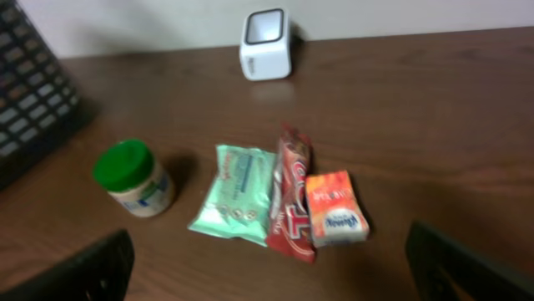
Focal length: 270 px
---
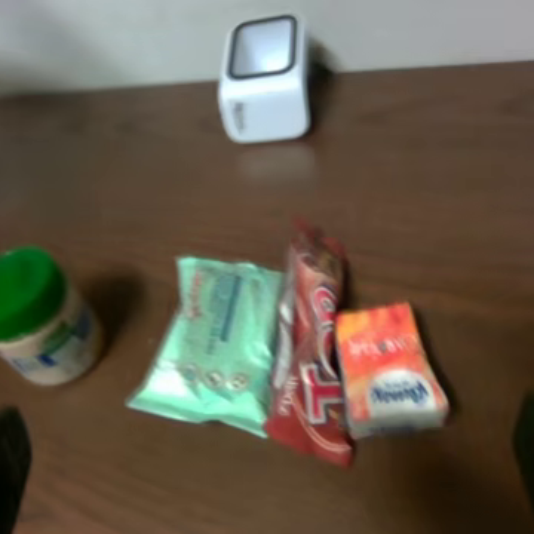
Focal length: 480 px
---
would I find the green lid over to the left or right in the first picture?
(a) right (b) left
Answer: b
